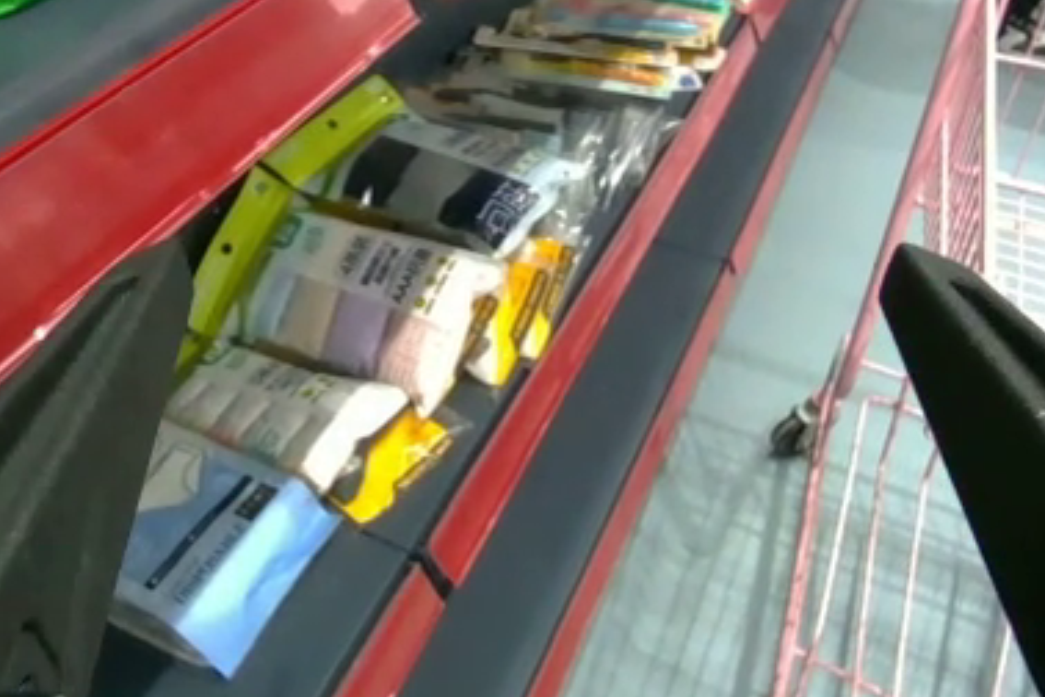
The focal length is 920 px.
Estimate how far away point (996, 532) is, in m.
0.104
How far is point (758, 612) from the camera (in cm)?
110.8
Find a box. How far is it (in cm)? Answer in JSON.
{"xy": [233, 526], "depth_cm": 57.4}
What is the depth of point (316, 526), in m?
0.601
